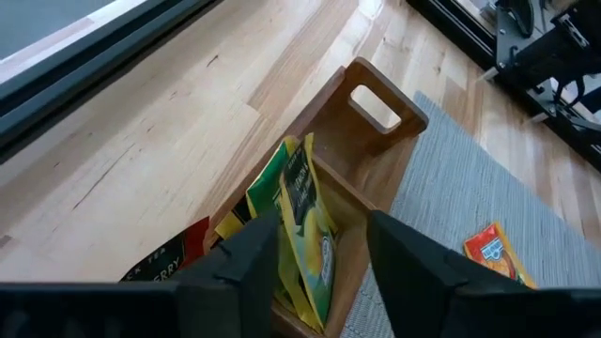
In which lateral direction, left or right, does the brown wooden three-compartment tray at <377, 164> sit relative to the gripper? right
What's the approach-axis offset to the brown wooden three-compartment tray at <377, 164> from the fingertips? 11.9 cm
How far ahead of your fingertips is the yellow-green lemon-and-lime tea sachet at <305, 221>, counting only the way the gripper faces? 2.8 cm
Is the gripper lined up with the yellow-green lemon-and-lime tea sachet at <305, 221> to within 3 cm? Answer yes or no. yes
